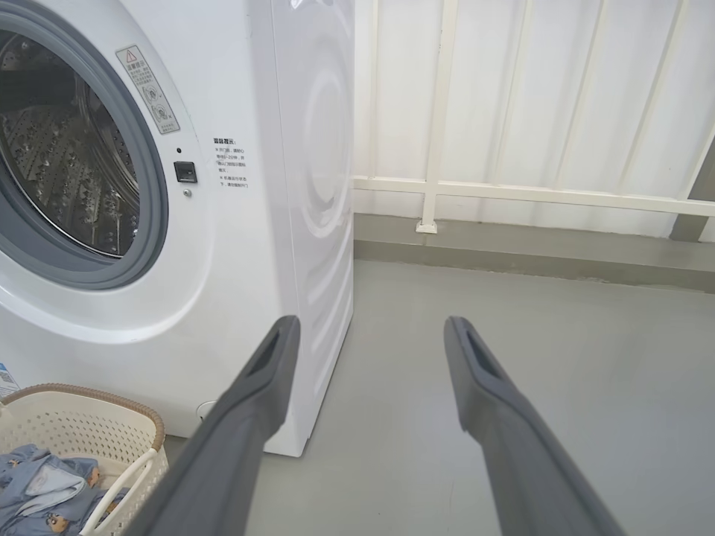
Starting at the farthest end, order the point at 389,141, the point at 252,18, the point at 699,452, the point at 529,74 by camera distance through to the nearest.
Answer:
the point at 389,141, the point at 529,74, the point at 699,452, the point at 252,18

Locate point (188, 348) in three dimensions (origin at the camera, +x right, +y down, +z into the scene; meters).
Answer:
(-0.221, 0.104, 0.482)

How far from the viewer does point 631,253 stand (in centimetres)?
113.1

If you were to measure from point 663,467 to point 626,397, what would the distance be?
0.496 ft

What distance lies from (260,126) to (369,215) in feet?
3.466

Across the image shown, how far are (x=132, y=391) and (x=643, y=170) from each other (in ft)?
4.571

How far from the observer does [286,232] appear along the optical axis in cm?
41.5

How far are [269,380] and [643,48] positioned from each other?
4.234ft

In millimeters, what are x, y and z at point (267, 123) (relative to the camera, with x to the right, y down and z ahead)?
(-83, -134, 339)

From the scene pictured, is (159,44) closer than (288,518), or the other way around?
(159,44)

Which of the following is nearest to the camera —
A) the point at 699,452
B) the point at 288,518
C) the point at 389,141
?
the point at 288,518

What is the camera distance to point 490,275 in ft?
3.682

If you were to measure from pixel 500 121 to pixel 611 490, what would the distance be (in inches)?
37.53

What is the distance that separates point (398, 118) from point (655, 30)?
2.282 ft

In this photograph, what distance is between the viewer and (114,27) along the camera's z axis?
318 millimetres

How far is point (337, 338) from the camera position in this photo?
764 mm

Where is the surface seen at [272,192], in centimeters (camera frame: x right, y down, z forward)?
(-8.4, -7.6, 36.9)

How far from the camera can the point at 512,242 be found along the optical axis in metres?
1.203

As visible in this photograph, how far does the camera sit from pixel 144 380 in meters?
0.535

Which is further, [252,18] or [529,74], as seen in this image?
[529,74]

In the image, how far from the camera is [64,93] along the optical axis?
0.601 metres

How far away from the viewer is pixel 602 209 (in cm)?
123.5

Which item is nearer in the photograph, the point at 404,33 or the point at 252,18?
the point at 252,18
